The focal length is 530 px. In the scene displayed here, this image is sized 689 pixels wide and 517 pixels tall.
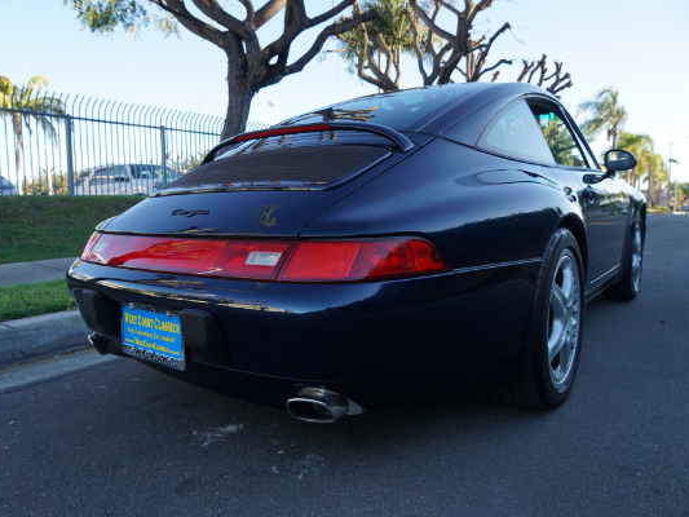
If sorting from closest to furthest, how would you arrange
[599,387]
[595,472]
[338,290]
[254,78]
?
[338,290], [595,472], [599,387], [254,78]

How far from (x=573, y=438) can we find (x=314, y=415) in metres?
1.07

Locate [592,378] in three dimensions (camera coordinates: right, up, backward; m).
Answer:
(1.26, -0.61, -2.70)

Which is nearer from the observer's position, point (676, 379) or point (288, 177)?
point (288, 177)

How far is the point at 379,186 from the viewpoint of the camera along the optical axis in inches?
68.0

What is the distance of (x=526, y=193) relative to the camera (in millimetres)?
2112

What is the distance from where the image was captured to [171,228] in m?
1.91

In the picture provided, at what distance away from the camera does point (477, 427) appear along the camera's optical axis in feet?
7.05

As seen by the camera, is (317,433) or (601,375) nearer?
(317,433)

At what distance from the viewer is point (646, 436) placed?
6.76 ft

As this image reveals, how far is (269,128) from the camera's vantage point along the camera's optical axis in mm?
2458

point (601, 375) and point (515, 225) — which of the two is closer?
point (515, 225)

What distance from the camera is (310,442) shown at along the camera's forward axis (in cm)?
203

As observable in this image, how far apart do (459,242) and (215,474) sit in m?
1.15

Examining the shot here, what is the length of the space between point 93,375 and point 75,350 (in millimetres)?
633

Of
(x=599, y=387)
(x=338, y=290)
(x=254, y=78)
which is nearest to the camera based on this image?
(x=338, y=290)

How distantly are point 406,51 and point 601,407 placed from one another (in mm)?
19981

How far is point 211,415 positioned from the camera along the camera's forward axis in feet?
7.53

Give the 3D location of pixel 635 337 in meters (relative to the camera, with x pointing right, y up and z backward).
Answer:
(1.86, -0.51, -3.41)

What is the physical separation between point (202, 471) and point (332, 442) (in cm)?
49

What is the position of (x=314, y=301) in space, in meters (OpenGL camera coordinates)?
(-0.09, -0.12, -1.51)

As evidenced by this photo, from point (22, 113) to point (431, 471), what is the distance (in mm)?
10249

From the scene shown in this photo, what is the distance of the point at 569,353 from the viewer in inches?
96.8
